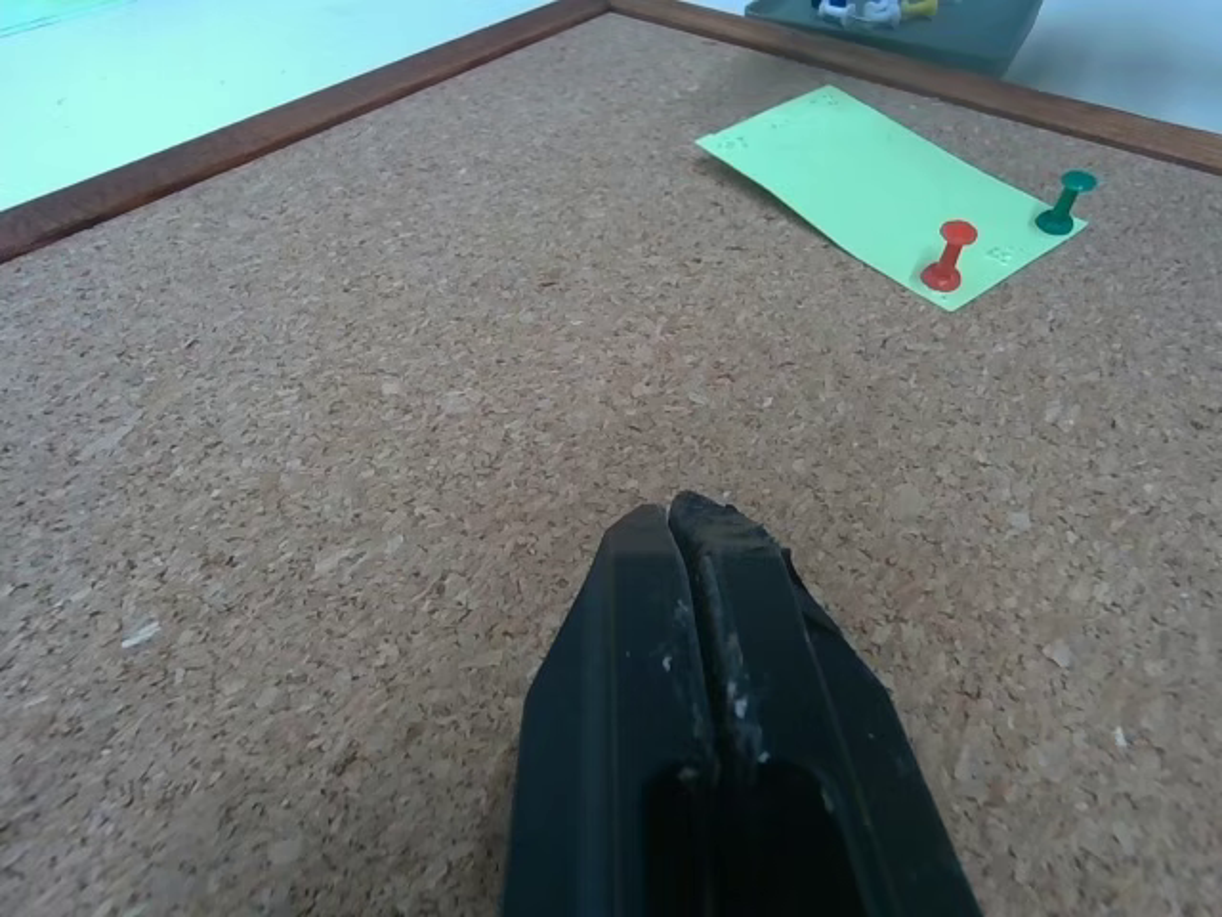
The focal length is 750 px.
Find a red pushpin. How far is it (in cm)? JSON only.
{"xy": [949, 256], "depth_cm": 14.6}
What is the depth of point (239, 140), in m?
0.194
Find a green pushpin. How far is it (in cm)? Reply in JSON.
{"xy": [1056, 220], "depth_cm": 16.2}
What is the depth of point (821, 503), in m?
0.114
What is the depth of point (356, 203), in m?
0.175
